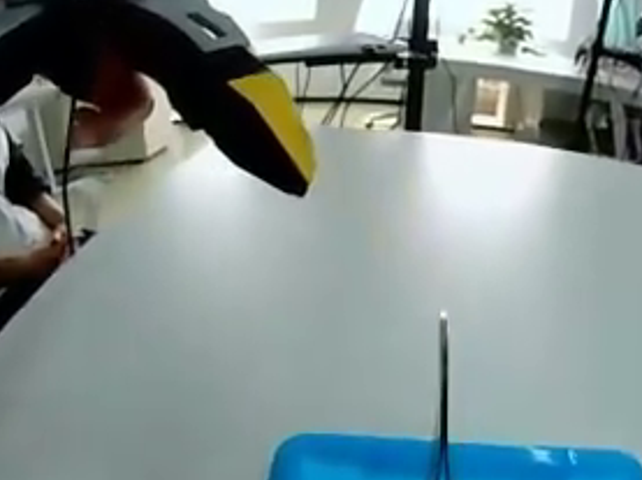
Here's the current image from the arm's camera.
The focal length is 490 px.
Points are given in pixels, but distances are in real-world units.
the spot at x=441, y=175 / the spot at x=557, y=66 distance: 2218 millimeters
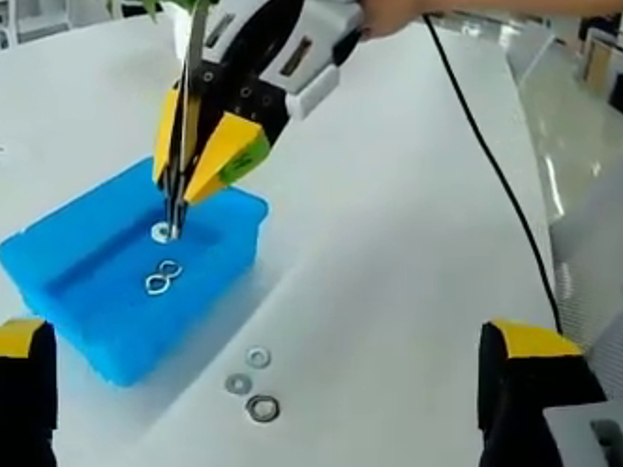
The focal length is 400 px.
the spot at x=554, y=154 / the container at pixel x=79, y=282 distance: 3165 millimeters
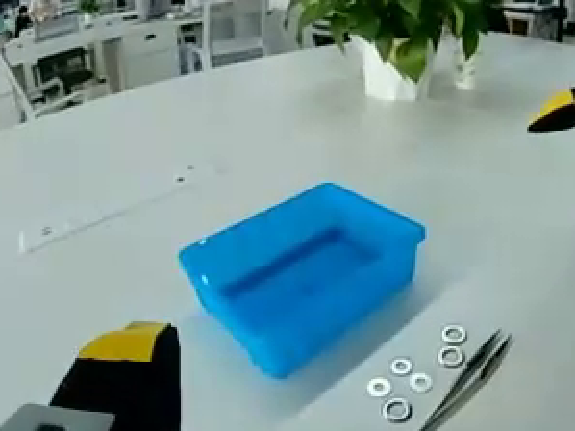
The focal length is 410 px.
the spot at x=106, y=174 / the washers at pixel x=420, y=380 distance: 510 millimeters
